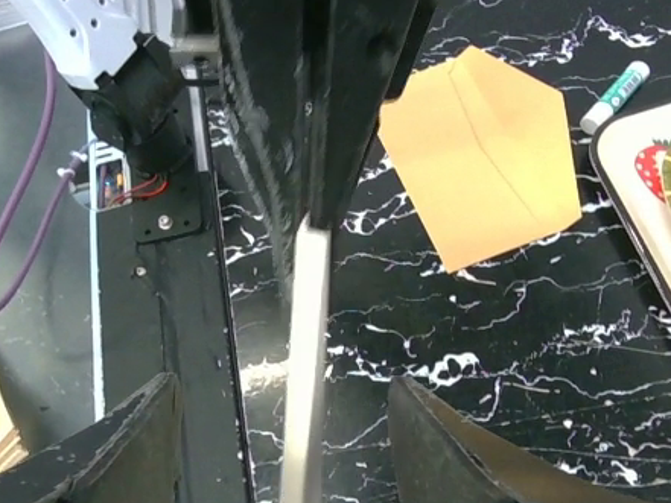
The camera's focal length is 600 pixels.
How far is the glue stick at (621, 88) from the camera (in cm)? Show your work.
Real size ≈ 8.7 cm
Edges: (584, 131), (644, 64)
Size in pixels = √((644 - 584)² + (131 - 64)²) = 90 px
Depth = focal length × real size / size in pixels = 600 × 8.7 / 90 = 58.0 cm
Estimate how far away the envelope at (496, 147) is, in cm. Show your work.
Real size ≈ 16.5 cm
Edges: (406, 190), (564, 115)
Size in pixels = √((564 - 406)² + (190 - 115)²) = 175 px
Depth = focal length × real size / size in pixels = 600 × 16.5 / 175 = 56.6 cm
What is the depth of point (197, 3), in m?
0.172
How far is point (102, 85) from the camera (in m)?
0.473
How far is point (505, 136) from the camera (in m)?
0.565
